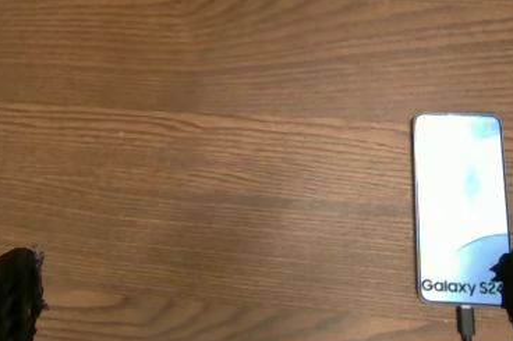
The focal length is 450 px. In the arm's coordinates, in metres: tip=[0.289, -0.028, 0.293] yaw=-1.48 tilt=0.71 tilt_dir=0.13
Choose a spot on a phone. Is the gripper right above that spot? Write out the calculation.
Phone: pixel (462, 212)
Spot straight below the gripper: (270, 244)
Error right in the picture ≈ 0.162 m
Error up in the picture ≈ 0.026 m
Picture right, in the arm's axes = (cos(yaw), sin(yaw)) = (cos(-1.48), sin(-1.48)) = (0.091, -0.996)
Picture up, in the arm's axes = (-sin(yaw), cos(yaw)) = (0.996, 0.091)
Move = error right · picture right + error up · picture up = 0.162 · (0.091, -0.996) + 0.026 · (0.996, 0.091) = (0.041, -0.159) m
Goal = tip + move = (0.289, -0.028) + (0.041, -0.159) = (0.330, -0.187) m
Distance to move = √(0.041² + (-0.159)²) = 0.164 m
Lined up (within 0.02 m)? 0.164 ≥ 0.02, so no
